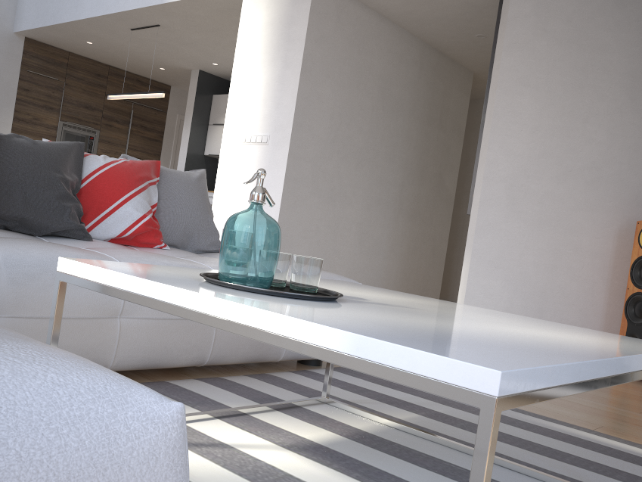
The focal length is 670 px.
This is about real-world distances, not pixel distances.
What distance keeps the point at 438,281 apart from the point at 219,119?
3.63 meters

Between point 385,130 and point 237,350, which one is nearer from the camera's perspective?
point 237,350

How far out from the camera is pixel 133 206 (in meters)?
2.82

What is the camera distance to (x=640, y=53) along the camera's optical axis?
15.4ft

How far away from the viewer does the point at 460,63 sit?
21.9ft

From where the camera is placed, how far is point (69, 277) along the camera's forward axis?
1.50 metres

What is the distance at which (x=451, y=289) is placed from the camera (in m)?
7.99

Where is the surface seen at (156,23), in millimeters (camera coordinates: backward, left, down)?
(-6761, 1674, -2203)

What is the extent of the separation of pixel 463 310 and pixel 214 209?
3808mm

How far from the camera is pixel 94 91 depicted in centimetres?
888

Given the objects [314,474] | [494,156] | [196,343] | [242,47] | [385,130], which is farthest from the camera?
[385,130]

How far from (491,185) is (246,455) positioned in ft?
11.0

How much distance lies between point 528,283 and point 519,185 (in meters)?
0.67

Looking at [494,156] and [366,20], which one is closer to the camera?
[494,156]

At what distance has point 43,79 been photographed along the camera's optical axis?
27.3 feet

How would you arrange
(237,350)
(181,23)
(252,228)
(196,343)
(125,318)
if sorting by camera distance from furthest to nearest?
(181,23) > (237,350) > (196,343) > (125,318) > (252,228)

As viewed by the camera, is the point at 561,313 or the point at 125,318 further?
the point at 561,313

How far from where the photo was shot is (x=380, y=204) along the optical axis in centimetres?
591

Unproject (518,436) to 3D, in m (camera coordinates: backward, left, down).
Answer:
(-2.31, -0.67, 0.67)

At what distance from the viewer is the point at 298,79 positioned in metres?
4.93

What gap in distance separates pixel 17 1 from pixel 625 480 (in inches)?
327

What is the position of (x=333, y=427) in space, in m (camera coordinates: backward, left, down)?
(-2.06, -0.04, 0.57)

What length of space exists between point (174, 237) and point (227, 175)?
229cm
